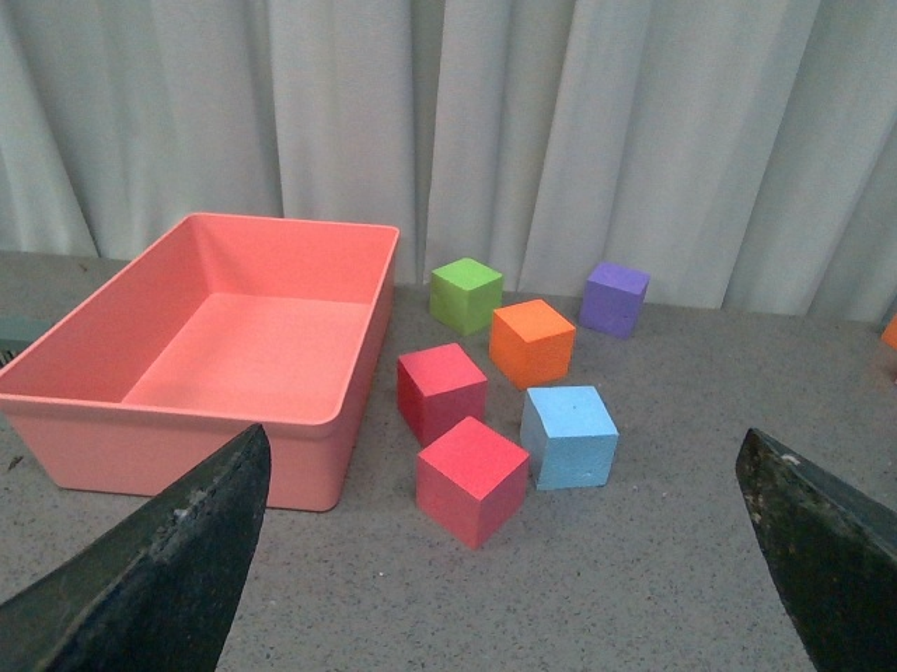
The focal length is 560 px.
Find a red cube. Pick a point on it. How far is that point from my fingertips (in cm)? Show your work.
Where the fingertips would meet: at (504, 445), depth ~ 10.2 cm
Red cube: at (471, 469), depth ~ 39.5 cm
Ahead = object depth - fingertip depth = 39.5 - 10.2 = 29.3 cm
Right of the fingertips ~ 0.7 cm
Down from the fingertips ~ 7.0 cm
Total distance = sqrt(ahead**2 + right**2 + down**2) = sqrt(29.3**2 + 0.7**2 + 7.0**2) = 30.1 cm
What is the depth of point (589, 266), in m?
0.705
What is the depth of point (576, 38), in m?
0.558
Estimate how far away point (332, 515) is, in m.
0.426
